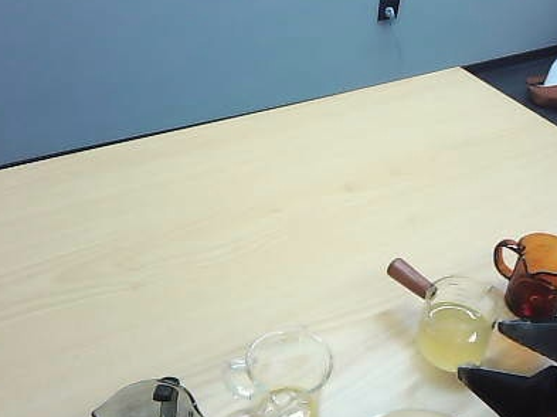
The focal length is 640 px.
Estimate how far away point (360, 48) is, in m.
2.403
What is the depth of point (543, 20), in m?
2.893
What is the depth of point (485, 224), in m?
0.698
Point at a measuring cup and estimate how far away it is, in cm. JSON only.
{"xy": [282, 370], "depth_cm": 51.5}
